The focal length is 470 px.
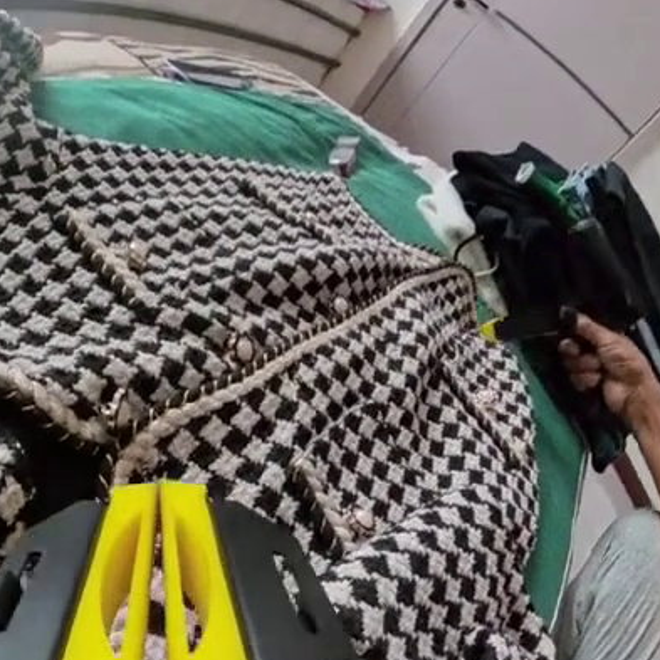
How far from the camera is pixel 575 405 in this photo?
791 mm

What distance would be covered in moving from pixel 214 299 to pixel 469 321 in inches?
15.52

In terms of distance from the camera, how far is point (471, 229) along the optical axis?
829mm

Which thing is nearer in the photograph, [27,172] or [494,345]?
[27,172]

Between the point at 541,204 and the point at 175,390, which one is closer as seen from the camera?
the point at 175,390

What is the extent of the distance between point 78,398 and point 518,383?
501mm

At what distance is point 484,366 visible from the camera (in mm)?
566

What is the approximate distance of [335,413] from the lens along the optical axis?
35.6cm

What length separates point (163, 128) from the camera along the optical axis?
0.522 m

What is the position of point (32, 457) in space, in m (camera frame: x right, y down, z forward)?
(-0.127, 0.050, 0.172)

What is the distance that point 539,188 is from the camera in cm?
76.4

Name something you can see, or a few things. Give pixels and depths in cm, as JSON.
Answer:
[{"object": "checkered jacket", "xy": [222, 333], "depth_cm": 32.3}]

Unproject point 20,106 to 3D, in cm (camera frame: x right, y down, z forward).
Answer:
(-22.5, -20.4, 32.7)

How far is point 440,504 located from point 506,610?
10.0 centimetres

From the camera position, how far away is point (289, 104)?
2.839 feet

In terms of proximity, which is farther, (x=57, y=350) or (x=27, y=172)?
(x=27, y=172)

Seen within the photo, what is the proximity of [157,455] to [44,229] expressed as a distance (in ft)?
0.617

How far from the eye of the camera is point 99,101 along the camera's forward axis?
49.6cm
